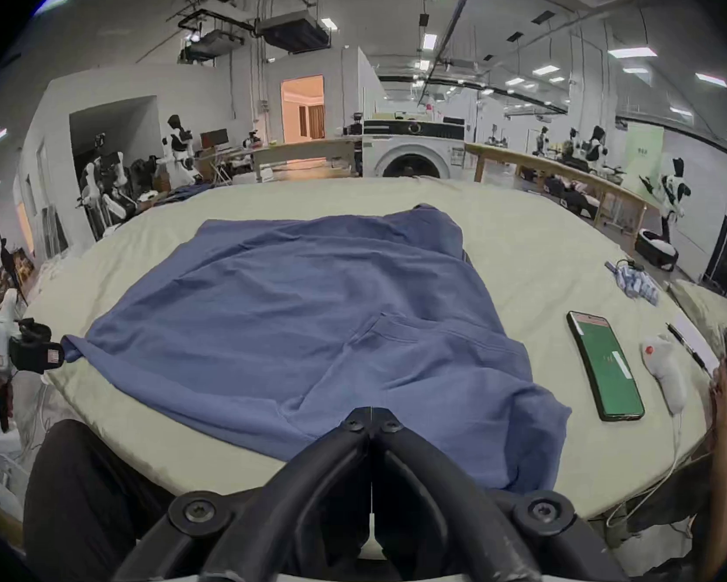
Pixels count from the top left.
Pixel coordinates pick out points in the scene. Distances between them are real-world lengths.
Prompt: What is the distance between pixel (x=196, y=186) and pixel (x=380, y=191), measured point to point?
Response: 103.4 centimeters

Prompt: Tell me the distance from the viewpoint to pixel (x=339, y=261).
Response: 34.1 centimeters

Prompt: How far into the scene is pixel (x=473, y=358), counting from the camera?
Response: 20.7 centimeters

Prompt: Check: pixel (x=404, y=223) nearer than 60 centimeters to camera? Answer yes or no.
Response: yes

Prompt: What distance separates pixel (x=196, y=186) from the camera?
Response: 106.8 centimeters

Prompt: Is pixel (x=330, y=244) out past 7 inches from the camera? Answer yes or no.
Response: yes

